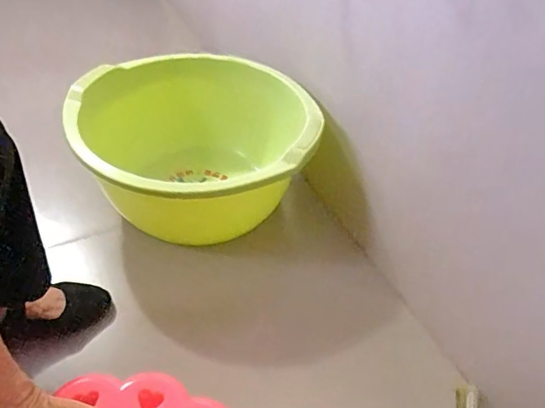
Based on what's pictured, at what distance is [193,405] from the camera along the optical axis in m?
0.382

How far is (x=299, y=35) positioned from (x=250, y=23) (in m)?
0.187

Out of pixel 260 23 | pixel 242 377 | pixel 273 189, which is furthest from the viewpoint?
pixel 260 23

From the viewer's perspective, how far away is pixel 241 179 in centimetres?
67.9

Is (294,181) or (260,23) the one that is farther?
(260,23)

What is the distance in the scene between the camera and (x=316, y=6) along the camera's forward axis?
3.634 ft

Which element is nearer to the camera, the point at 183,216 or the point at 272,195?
the point at 272,195

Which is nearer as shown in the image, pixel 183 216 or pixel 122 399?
pixel 122 399

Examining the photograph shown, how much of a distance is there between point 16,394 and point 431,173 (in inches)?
27.39

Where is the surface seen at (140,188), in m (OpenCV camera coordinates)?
(-0.180, -0.021, 0.668)

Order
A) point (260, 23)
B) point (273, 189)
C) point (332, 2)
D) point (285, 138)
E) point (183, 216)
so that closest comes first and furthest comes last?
point (273, 189), point (183, 216), point (285, 138), point (332, 2), point (260, 23)

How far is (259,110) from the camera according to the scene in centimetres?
95.4

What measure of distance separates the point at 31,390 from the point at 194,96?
2.408 ft

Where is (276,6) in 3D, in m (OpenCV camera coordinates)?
(0.009, -0.492, 1.214)

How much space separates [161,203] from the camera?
0.843 meters

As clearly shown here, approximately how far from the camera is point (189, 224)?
840mm

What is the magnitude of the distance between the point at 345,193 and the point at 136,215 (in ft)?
1.260

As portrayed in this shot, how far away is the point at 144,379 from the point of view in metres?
0.394

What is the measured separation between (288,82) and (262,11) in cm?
46.8

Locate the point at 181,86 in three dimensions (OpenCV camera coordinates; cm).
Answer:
(-18.5, -24.0, 99.4)

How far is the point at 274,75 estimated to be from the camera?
91.4cm

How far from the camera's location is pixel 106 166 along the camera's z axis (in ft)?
2.266

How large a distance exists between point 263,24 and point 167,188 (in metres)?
0.777
